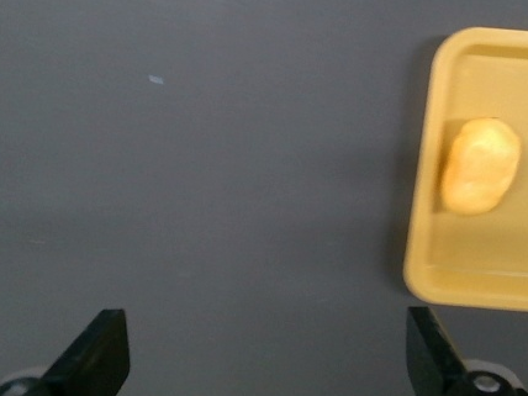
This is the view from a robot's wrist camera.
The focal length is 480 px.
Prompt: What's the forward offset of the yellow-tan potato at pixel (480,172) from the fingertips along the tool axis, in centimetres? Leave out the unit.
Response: 25.1

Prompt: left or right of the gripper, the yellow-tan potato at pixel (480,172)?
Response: right

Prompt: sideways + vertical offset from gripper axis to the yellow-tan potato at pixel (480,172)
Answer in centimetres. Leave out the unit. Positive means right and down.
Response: (16.7, -2.8)

